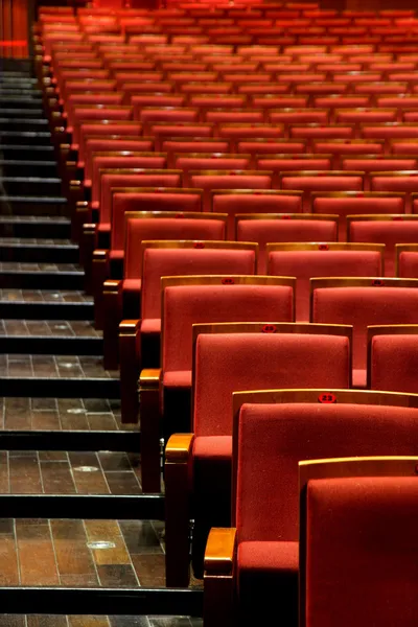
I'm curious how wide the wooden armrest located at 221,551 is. 7 centimeters
